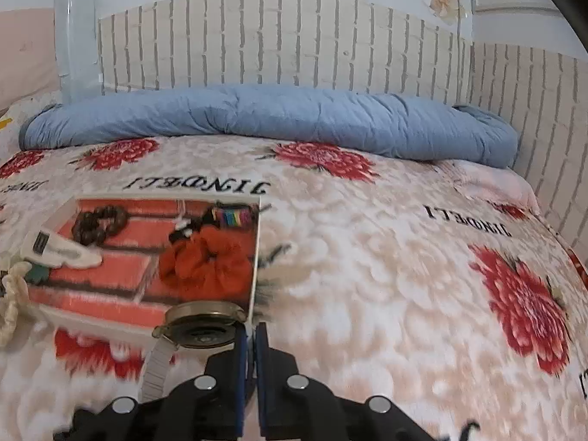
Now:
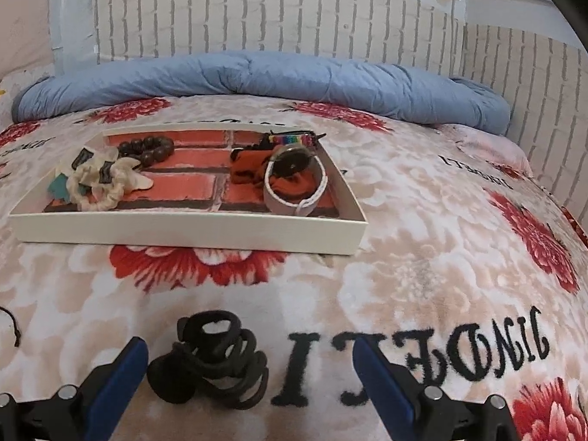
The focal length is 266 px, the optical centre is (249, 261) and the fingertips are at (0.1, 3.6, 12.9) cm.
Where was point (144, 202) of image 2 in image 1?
[87, 286]
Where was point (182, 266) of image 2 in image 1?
[97, 357]
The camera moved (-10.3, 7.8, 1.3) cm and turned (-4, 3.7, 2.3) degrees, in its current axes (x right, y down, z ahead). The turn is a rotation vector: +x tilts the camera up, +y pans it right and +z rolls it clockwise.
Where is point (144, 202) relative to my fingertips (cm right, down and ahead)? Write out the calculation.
In image 1: (87, 286)
Lens distortion: too large to triangulate
Depth by eye ~ 24.6 cm
Right of the camera ~ -10.5 cm
Down from the camera ~ -5.9 cm
Offset = (right, down, depth) - fingertips = (-10.5, -5.9, 24.6) - (0.1, 3.6, 12.9) = (-10.6, -9.5, 11.7) cm
Would the fingertips close on that exact spot? no
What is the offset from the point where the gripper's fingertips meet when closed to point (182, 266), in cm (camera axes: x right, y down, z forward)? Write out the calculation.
In image 1: (97, 357)
Lens distortion: too large to triangulate
Depth by eye ~ 19.2 cm
Right of the camera ~ -5.0 cm
Down from the camera ~ 0.4 cm
Offset = (right, down, depth) - fingertips = (-5.0, 0.4, 19.2) - (0.1, 3.6, 12.9) = (-5.1, -3.2, 6.3) cm
Would the fingertips close on that exact spot? no
